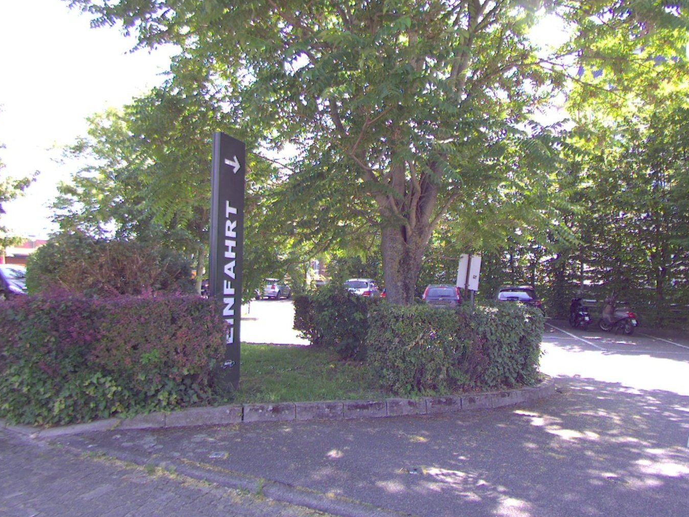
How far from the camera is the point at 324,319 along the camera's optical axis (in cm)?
756

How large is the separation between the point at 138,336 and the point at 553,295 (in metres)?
18.8

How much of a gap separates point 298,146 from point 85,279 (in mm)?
4921

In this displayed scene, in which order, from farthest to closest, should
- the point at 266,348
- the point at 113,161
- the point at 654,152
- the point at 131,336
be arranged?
1. the point at 113,161
2. the point at 654,152
3. the point at 266,348
4. the point at 131,336

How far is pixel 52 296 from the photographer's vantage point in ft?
14.4

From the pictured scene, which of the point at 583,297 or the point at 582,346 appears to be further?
the point at 583,297

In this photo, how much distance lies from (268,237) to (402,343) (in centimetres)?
550

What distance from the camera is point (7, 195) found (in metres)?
15.8

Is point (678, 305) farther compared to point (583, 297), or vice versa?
point (583, 297)

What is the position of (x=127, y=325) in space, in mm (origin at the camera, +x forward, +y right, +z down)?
(4415, -1918, 573)

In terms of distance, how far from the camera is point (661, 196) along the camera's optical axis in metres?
16.7

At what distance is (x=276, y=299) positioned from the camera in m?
31.1

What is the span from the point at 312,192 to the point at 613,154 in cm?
1353

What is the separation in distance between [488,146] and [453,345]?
2.26 meters

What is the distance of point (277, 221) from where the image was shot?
8.82 m

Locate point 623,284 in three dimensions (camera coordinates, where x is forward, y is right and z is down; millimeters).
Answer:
(18245, 9983, 891)

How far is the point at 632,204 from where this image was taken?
1583cm

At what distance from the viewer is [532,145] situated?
564cm

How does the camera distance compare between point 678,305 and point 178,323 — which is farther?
point 678,305

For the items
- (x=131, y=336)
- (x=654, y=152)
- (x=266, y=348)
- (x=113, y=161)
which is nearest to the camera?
(x=131, y=336)

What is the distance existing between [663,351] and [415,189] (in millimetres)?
8448

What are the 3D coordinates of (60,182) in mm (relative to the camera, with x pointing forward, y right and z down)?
(24371, -13836, -3575)

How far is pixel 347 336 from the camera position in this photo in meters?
7.86
